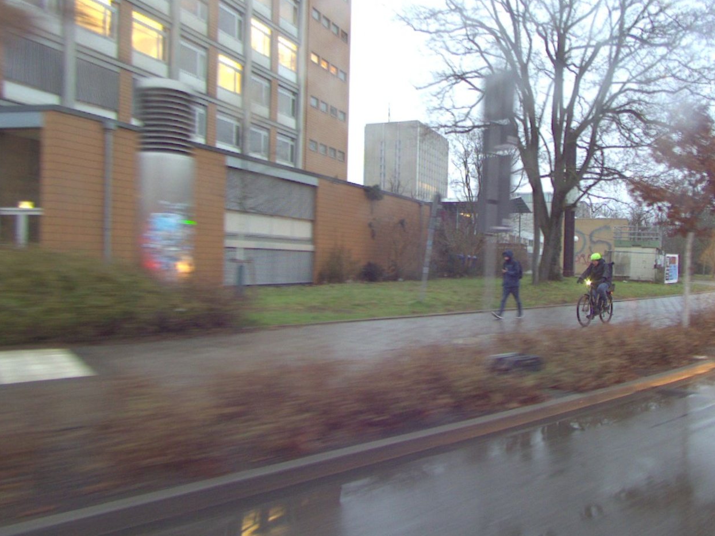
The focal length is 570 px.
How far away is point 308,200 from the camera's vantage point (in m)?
25.9

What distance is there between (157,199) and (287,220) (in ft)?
48.0

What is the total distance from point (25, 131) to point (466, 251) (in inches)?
978

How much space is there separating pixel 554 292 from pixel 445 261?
48.5 feet

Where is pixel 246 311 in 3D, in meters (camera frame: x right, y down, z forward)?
(-2.30, 0.89, 12.23)

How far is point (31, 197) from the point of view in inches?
710

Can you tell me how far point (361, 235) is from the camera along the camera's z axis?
29649 mm

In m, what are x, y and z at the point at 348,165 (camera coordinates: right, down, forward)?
(-0.79, -9.39, 54.62)

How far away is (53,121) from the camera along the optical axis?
51.9 feet

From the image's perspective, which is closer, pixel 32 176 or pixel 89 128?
pixel 89 128

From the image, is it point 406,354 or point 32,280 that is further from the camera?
point 32,280

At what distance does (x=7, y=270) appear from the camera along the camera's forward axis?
901 centimetres

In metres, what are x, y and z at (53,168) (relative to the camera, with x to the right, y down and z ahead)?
(-8.00, -2.55, 15.82)

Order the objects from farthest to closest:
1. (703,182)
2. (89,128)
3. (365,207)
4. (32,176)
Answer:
(365,207) → (32,176) → (89,128) → (703,182)

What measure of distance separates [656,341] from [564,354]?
1935mm

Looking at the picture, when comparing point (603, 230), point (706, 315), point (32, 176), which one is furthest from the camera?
point (603, 230)

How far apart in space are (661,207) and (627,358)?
429cm

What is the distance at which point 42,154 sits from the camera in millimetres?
15905

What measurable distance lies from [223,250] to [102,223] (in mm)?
4897

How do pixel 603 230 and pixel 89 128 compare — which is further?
pixel 603 230

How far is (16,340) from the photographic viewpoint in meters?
8.49

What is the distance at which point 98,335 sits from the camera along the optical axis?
899cm

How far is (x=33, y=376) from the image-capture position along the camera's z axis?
22.1 ft
